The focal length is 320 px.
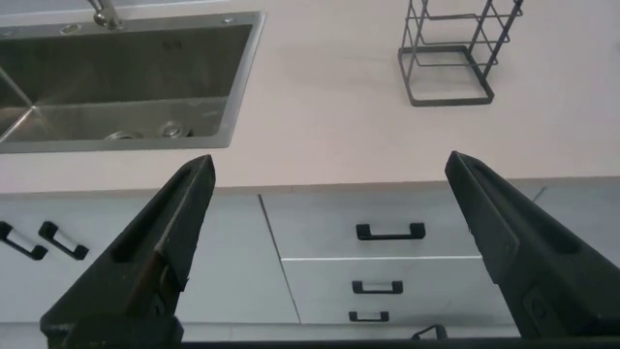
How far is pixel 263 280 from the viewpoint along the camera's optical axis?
661 mm

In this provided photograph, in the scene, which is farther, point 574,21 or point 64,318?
point 574,21

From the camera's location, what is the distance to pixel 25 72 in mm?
777

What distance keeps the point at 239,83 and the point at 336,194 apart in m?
0.252

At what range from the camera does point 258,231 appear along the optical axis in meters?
0.488

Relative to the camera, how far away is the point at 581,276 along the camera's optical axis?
0.069m

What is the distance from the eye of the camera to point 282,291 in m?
0.714

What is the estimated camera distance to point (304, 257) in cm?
56.5

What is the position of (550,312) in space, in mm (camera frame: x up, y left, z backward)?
(-31, -57, -73)

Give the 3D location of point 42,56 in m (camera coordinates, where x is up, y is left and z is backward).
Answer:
(0.293, 0.635, -0.747)

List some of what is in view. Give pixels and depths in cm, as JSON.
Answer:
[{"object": "drawers", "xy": [388, 257], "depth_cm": 56.4}]

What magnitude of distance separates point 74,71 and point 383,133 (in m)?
0.785

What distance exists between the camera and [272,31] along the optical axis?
64.1 centimetres

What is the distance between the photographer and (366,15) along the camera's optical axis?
26.19 inches

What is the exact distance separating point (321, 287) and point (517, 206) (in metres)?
0.635

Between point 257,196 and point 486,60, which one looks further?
point 486,60

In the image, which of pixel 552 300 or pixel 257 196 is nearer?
pixel 552 300

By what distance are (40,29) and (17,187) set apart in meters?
0.573
